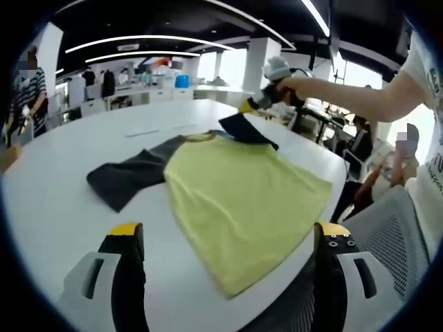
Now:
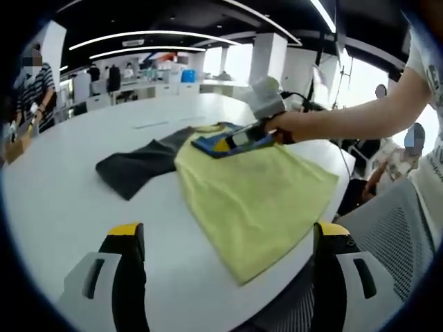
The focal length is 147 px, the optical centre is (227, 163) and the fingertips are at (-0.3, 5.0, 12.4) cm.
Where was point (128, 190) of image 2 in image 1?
[118, 202]
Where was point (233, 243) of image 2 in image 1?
[222, 256]
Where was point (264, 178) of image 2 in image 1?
[253, 188]
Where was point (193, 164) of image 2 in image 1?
[182, 175]
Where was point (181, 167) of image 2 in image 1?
[170, 178]
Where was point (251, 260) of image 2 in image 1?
[240, 273]
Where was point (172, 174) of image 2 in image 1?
[161, 186]
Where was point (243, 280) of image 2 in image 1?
[231, 293]
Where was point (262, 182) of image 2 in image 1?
[252, 193]
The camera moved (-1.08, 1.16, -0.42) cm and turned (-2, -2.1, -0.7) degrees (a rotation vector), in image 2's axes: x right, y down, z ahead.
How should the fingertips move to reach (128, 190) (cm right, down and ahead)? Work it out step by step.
Same point in image 1: (118, 202)
Lens distortion: too large to triangulate
Depth by eye ≈ 21.7 cm
Right of the camera ≈ -17.7 cm
Down from the camera ≈ 4.9 cm
From the fingertips = (right, down, depth) − fingertips = (-17.7, 4.9, 21.7) − (-0.3, 5.0, 12.4) = (-17.4, -0.1, 9.3) cm
Would closing now pinch that exact spot? no
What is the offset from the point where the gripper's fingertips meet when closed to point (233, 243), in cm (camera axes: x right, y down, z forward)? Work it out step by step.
Same point in image 1: (222, 256)
Lens distortion: too large to triangulate
Depth by eye ≈ 17.4 cm
Right of the camera ≈ 0.8 cm
Down from the camera ≈ 10.5 cm
From the fingertips = (right, down, depth) − fingertips = (0.8, 10.5, 17.4) − (-0.3, 5.0, 12.4) = (1.1, 5.5, 5.0) cm
Would closing now pinch that exact spot? no
